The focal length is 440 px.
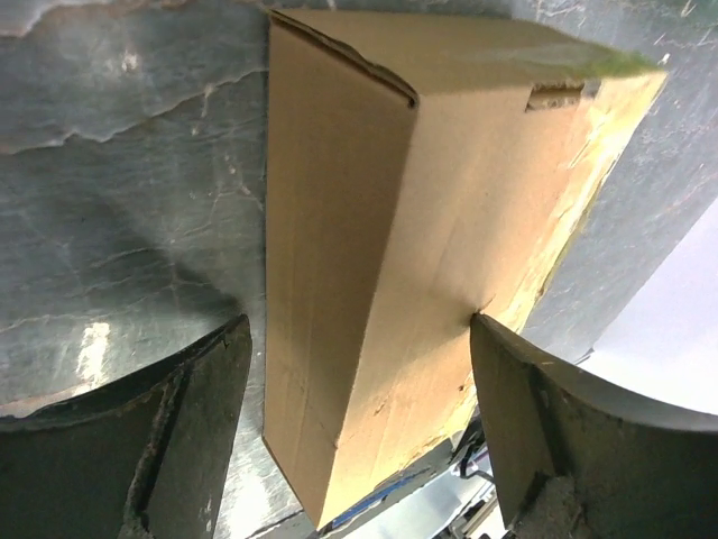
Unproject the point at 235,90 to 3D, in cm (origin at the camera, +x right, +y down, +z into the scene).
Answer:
(-3.1, -4.2, 10.2)

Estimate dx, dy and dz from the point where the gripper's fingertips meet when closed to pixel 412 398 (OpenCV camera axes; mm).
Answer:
(18, 25, 4)

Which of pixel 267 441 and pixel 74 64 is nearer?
pixel 74 64

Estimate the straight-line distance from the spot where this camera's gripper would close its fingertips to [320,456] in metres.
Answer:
0.049

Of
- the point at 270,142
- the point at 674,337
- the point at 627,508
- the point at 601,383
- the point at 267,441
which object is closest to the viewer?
the point at 627,508

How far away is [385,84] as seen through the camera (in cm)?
7.6

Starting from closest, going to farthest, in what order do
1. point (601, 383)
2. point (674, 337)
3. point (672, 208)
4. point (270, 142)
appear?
point (601, 383), point (270, 142), point (672, 208), point (674, 337)

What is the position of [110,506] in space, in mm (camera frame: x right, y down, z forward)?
(-39, 36, 67)

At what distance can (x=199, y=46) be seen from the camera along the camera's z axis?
0.302 ft

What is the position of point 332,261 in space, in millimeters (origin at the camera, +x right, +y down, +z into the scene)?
(-8, -2, 108)

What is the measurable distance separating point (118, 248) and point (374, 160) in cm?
7.0

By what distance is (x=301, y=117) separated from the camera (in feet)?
0.322

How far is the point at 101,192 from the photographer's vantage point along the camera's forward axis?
0.098 m

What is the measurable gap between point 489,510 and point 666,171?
1.104 metres

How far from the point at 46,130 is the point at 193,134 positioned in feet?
0.094

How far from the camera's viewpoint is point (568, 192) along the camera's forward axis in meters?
0.137

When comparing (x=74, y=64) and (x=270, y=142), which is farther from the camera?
(x=270, y=142)

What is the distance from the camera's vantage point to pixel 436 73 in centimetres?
8.0

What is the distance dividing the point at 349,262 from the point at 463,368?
9.1 centimetres

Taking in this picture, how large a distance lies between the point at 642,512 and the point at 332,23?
10.4 cm

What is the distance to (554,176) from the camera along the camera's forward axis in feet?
0.401

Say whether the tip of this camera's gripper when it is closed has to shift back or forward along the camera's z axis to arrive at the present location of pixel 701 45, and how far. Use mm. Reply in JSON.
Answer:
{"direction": "forward", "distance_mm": 105}

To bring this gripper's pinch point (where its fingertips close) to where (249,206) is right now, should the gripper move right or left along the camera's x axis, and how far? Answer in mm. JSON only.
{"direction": "left", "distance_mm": 31}

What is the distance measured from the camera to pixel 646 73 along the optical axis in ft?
0.409

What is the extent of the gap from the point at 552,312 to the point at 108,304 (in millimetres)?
394

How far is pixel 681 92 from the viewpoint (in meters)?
0.279

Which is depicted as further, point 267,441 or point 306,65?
point 267,441
